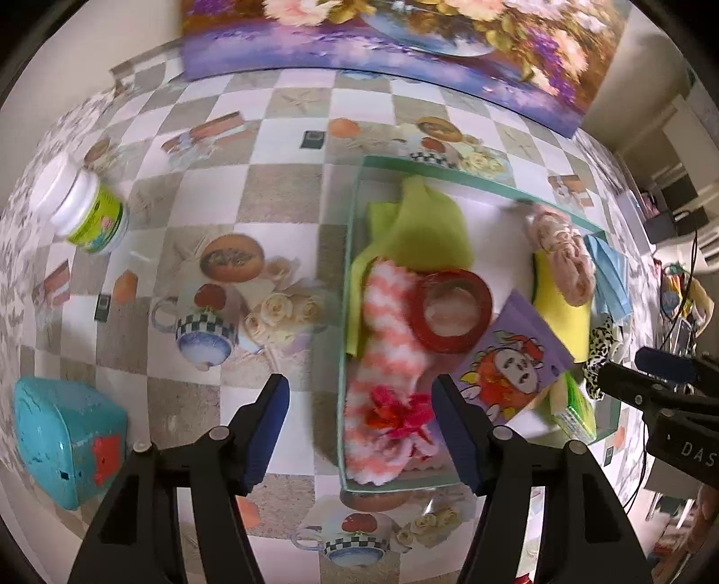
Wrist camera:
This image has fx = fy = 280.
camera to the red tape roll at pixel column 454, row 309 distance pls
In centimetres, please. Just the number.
17.3
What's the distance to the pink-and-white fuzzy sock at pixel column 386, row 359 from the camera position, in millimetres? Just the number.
158
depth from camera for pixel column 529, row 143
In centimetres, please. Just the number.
26.4
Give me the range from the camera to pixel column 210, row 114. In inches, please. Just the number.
8.4
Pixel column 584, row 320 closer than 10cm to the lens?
No.
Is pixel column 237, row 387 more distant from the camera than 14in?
No.
